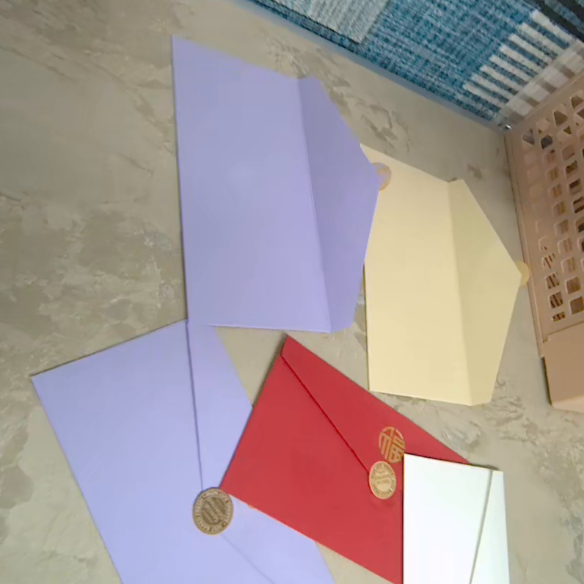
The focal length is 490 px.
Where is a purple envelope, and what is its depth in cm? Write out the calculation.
Position in the image: (279, 183)
Edge pixels: (180, 187), (378, 178)
Span in pixels = √((378 - 180)² + (187 - 178)²) = 198 px
Actual span ≈ 15.2 cm
Distance = focal length × actual span / span in pixels = 490 × 15.2 / 198 = 37.6 cm
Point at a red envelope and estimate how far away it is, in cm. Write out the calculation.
Position in the image: (323, 439)
Edge pixels: (305, 534), (377, 399)
Span in pixels = √((377 - 305)² + (534 - 399)²) = 153 px
Actual span ≈ 10.7 cm
Distance = focal length × actual span / span in pixels = 490 × 10.7 / 153 = 34.3 cm
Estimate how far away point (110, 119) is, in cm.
32.8
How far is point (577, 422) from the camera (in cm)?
51.1
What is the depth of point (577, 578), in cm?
44.3
